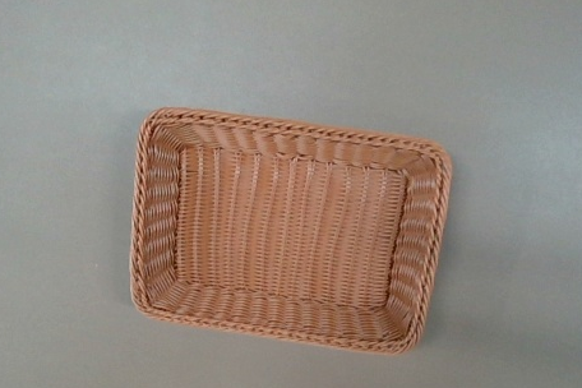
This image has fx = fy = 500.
**Question:** Give me the longest visible dimension of the brown basket. I need it in cm. Return JSON.
**Answer:** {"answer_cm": 34.5}

**Question:** What's the range from the camera to the brown basket, in cm? Return JSON.
**Answer:** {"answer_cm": 61.2}

**Question:** Would you say the brown basket is wider than 40 centimetres? Return JSON.
**Answer:** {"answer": false}

